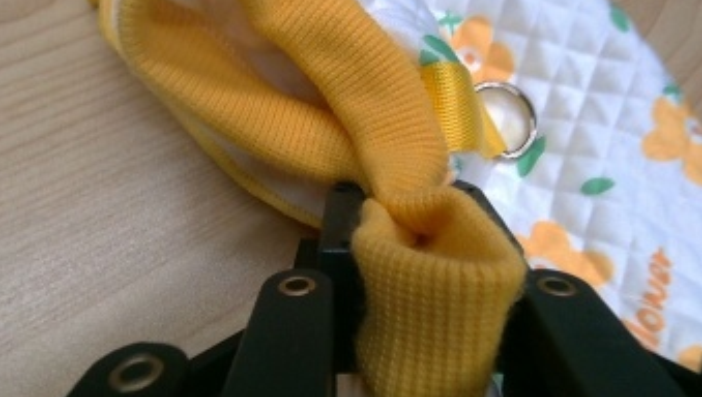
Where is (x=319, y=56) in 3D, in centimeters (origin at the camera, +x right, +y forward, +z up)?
(-0.6, 8.4, 2.7)

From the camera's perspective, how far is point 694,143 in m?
0.124

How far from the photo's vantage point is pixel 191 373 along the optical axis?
6.1cm

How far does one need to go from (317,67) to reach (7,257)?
8.4cm

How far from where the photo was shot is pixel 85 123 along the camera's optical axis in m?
0.120

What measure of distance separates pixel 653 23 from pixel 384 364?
0.208m

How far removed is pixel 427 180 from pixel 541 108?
0.071m

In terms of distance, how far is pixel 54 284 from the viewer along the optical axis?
0.103 meters

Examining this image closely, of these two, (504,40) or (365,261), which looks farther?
(504,40)

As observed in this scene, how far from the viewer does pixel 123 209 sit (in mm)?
113

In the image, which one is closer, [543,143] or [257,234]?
[257,234]

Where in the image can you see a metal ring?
(510,118)

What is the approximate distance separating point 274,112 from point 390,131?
0.024 meters

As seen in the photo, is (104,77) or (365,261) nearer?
(365,261)

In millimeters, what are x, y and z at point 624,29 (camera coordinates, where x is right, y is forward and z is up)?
(83, 133, 51)

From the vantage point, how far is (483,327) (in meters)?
0.068

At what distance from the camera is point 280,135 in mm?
92

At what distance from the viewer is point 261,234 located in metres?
0.114
